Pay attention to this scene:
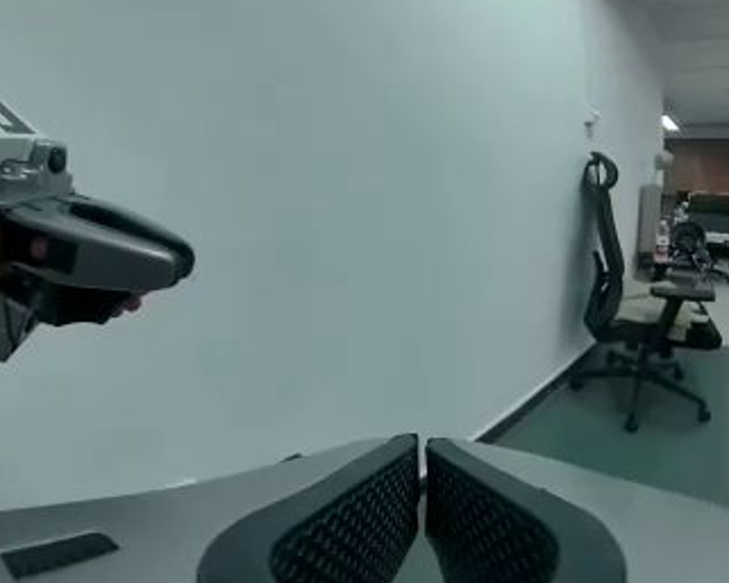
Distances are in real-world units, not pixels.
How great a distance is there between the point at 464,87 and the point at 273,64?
52.2 centimetres

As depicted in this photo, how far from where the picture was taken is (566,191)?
3.957 ft

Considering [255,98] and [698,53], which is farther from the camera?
[698,53]

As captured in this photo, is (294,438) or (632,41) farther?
(632,41)

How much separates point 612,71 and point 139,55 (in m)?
2.054

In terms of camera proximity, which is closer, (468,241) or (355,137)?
(355,137)

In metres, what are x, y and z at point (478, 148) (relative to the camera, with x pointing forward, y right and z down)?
(0.879, 0.312, -0.405)

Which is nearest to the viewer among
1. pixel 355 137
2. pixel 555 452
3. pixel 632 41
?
pixel 355 137

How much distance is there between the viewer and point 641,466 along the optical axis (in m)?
0.947

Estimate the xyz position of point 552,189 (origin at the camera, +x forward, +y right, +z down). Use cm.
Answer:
(114.6, 71.2, -39.0)

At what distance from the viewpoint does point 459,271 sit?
939mm

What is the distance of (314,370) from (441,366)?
0.404 metres

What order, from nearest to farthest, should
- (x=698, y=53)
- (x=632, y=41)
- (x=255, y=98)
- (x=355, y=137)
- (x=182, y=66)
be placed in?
1. (x=182, y=66)
2. (x=255, y=98)
3. (x=355, y=137)
4. (x=632, y=41)
5. (x=698, y=53)

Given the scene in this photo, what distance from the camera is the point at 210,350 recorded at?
61.9 centimetres

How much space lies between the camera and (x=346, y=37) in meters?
0.612

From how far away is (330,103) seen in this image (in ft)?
2.080

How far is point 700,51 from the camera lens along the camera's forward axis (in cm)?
193.8

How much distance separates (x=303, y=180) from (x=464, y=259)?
20.25 inches

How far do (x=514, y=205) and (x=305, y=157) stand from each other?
2.354 feet

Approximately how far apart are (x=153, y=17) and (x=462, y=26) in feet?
2.456

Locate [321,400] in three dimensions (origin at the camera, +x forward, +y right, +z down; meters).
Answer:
(0.776, -0.101, 0.247)

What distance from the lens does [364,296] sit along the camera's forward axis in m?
0.781

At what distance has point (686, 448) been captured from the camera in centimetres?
93.7
